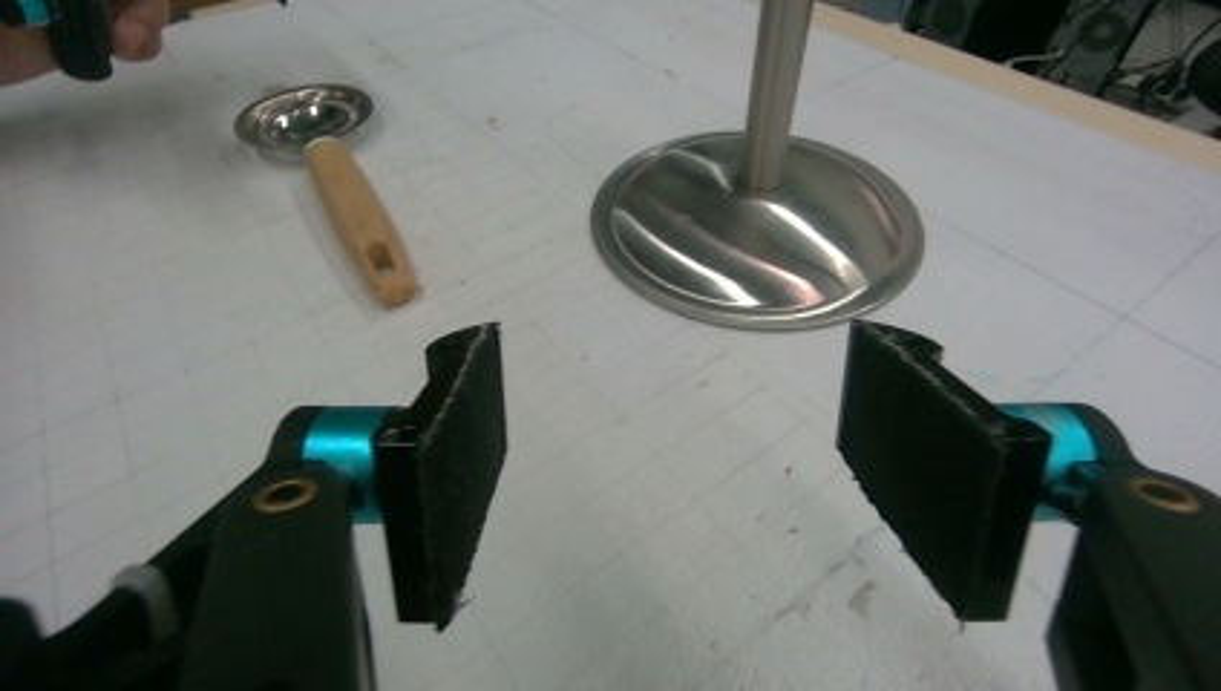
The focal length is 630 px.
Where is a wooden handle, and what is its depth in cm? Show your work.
Position in the image: (361, 223)
Opposite edges: (337, 234), (384, 207)
Size in the image = √((384 - 337)² + (234 - 207)²) = 54 px
Real size ≈ 2.3 cm
Distance from the camera = focal length · real size / size in the image = 630 · 2.3 / 54 = 26.8 cm
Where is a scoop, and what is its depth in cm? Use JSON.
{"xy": [295, 122], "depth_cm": 35.7}
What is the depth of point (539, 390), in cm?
22.3
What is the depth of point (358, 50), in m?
0.441
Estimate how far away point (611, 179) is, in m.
0.310
